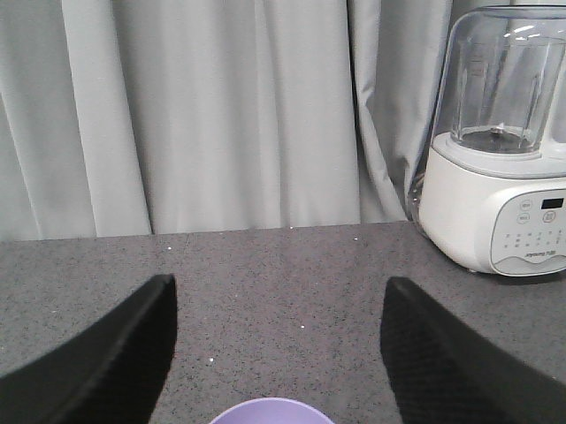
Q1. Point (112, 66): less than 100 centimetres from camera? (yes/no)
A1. yes

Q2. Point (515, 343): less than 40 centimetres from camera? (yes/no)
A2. no

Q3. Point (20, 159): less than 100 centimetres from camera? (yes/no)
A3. yes

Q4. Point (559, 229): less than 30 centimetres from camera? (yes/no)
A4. no

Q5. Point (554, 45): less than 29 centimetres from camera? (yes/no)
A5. no

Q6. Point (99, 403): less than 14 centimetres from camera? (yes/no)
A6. yes

